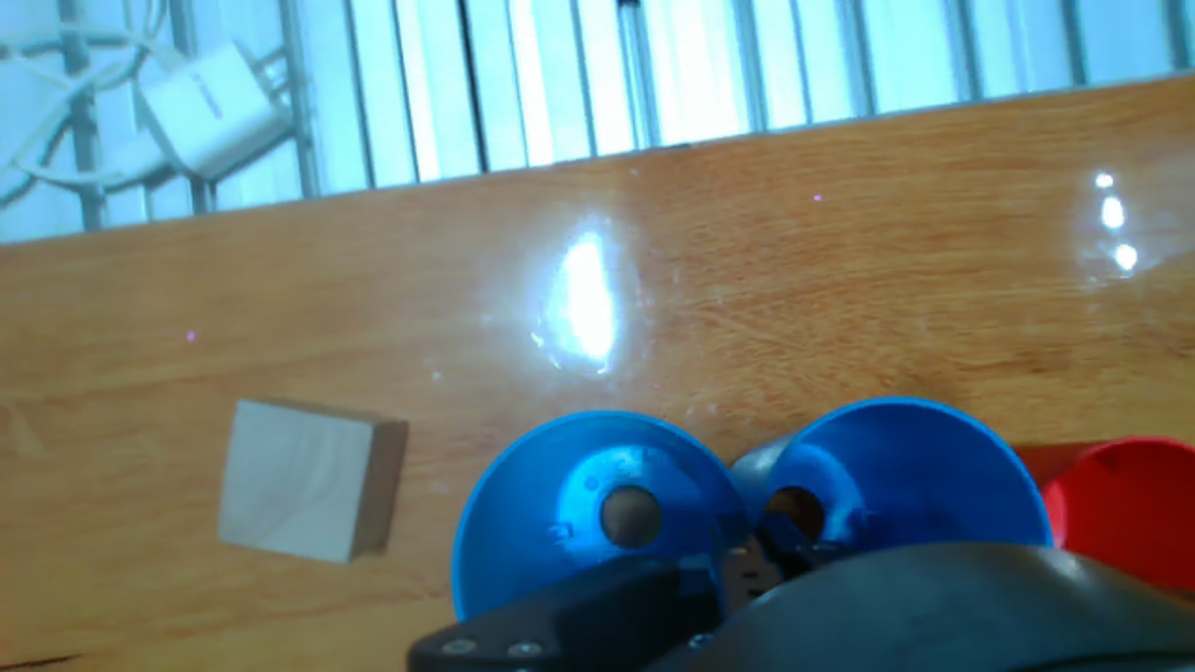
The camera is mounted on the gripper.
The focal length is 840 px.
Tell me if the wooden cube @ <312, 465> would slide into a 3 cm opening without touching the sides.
nope
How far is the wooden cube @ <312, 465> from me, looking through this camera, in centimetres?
28.9 cm
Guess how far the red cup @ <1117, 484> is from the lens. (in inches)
12.0 in
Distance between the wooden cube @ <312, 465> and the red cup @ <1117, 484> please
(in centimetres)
28.4 cm
